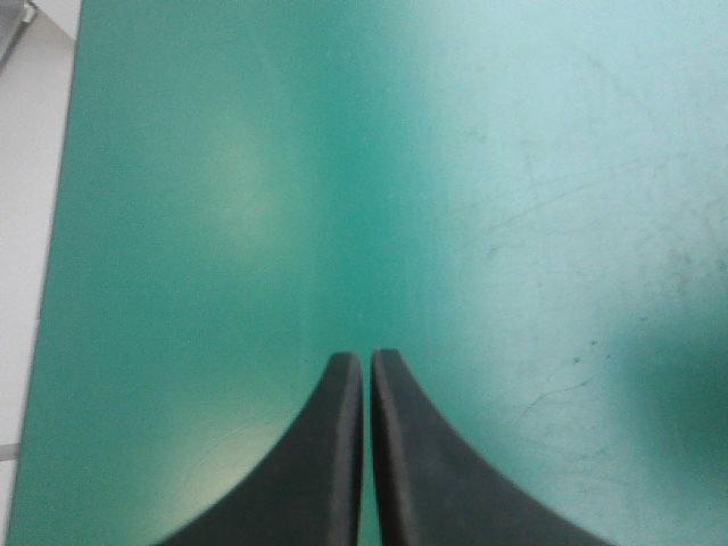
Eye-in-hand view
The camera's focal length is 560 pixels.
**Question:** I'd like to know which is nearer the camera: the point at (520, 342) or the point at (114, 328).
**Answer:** point at (520, 342)

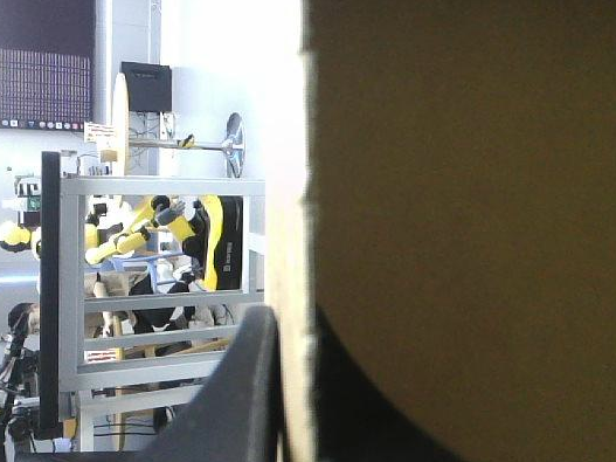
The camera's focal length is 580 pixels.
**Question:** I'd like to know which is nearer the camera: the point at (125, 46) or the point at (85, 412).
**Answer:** point at (85, 412)

